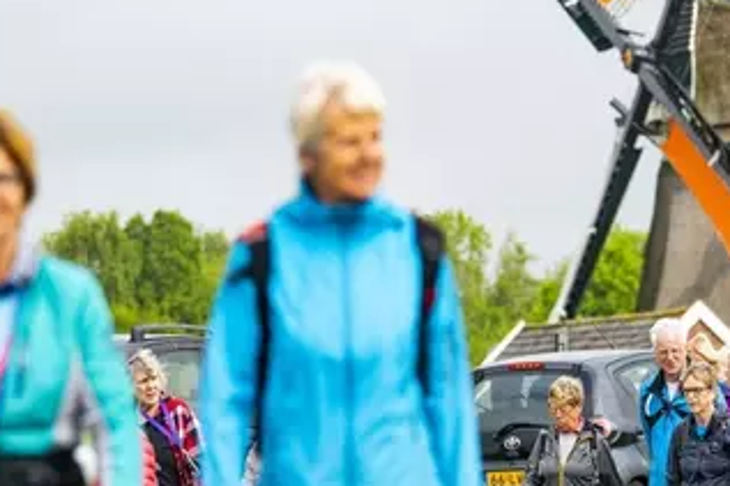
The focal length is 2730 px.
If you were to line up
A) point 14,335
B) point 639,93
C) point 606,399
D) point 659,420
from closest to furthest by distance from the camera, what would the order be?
1. point 14,335
2. point 659,420
3. point 606,399
4. point 639,93

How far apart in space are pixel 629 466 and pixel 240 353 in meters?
18.6

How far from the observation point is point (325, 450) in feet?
22.2

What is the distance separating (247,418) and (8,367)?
0.75 metres

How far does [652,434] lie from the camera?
16.6m

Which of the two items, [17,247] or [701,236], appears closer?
[17,247]

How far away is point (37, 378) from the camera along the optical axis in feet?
21.3

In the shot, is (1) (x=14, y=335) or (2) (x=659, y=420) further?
(2) (x=659, y=420)

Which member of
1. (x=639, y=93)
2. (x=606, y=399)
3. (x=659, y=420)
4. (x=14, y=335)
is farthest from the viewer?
(x=639, y=93)

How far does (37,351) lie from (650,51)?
38.0 m

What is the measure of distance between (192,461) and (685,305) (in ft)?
108

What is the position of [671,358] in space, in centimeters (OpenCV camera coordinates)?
(183, 69, 1631)

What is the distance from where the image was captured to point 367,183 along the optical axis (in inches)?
270

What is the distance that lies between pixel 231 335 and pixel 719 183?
3763 cm

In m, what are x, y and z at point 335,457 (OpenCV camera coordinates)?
(-0.07, 0.53, 6.77)

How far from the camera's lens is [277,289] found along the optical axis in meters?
6.87

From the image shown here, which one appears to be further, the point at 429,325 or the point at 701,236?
the point at 701,236

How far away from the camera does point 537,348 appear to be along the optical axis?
133 ft

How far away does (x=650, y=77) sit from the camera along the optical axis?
43844 mm

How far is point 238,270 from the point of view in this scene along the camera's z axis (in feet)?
22.6

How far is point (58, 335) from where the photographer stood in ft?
21.5

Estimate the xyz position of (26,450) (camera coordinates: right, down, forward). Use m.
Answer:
(-0.81, 0.49, 6.50)

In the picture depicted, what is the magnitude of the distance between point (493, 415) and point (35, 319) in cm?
1851
